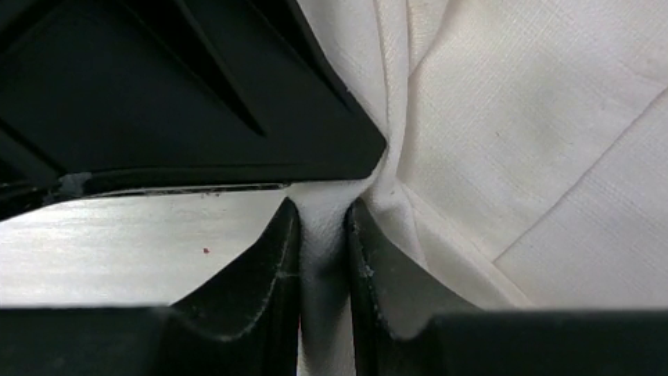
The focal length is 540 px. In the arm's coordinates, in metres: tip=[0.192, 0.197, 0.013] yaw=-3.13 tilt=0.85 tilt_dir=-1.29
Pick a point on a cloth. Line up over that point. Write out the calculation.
Cloth: at (560, 65)
Going straight down, the gripper lands at: (324, 218)
Offset right in the picture ≈ 0.059 m
Offset up in the picture ≈ 0.040 m
Picture right, in the arm's axes = (cos(yaw), sin(yaw)) = (cos(-3.13), sin(-3.13)) = (-1.000, -0.012)
Picture up, in the arm's axes = (-sin(yaw), cos(yaw)) = (0.012, -1.000)
Move = offset right · picture right + offset up · picture up = 0.059 · (-1.000, -0.012) + 0.040 · (0.012, -1.000) = (-0.059, -0.041) m
Goal = tip + move = (0.192, 0.197) + (-0.059, -0.041) = (0.133, 0.156) m
Length of the move = √((-0.059)² + (-0.041)²) = 0.072 m
Lined up before the move (within 0.02 m)? 0.072 ≥ 0.02, so no
